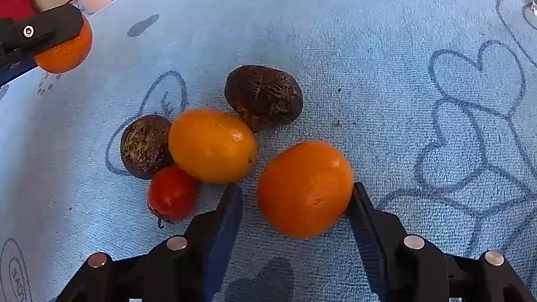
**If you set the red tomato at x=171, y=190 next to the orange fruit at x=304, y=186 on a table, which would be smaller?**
red tomato

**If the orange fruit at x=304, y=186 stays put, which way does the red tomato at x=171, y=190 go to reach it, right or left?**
right

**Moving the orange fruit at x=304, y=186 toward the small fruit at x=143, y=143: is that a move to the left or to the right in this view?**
left

